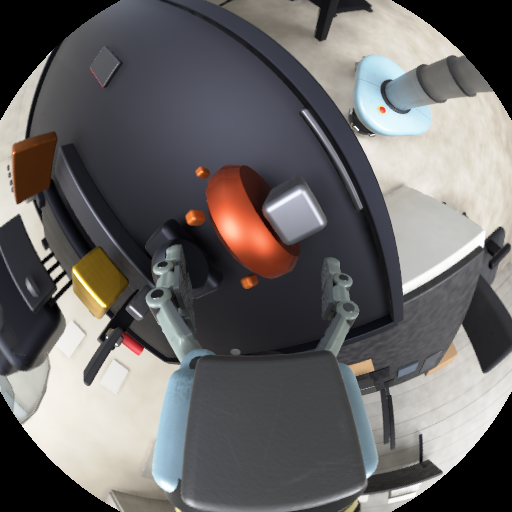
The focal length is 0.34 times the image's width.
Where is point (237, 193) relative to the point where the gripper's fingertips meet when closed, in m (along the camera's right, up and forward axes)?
(-0.013, 0.054, -0.026)

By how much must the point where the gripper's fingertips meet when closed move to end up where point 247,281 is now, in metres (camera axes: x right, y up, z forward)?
(-0.006, -0.011, -0.006)

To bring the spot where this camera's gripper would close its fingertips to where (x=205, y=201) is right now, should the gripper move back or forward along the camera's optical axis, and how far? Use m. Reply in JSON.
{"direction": "forward", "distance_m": 0.112}

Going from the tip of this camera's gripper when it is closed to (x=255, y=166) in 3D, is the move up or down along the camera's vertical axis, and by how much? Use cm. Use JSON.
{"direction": "up", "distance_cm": 13.2}

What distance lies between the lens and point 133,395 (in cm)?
92.2

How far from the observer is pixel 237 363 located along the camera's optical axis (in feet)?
0.10

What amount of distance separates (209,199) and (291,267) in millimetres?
93

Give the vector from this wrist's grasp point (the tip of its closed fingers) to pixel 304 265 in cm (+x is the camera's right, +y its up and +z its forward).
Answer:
(8.3, -0.7, 14.4)

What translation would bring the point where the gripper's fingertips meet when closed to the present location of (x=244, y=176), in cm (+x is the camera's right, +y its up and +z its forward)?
(-0.9, 7.6, -1.0)

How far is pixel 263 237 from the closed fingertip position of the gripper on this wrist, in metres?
0.03

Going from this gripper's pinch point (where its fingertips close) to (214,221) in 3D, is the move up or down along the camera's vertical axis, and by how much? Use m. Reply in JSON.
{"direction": "up", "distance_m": 0.034}

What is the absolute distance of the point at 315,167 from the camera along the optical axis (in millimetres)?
203

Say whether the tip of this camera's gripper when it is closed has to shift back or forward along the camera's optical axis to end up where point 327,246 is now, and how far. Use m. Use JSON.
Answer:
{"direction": "forward", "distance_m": 0.117}

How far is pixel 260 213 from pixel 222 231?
31mm

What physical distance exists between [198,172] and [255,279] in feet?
0.38

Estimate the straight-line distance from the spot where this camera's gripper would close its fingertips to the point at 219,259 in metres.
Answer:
0.18

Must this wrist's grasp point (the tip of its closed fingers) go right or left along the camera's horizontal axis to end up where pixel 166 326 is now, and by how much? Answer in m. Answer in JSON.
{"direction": "left", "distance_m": 0.041}

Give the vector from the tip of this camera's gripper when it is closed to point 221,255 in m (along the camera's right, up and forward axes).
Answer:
(-0.062, 0.010, 0.164)

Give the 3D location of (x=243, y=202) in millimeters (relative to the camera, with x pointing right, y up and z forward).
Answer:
(-9, 38, 118)

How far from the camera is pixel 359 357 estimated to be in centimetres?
64.7
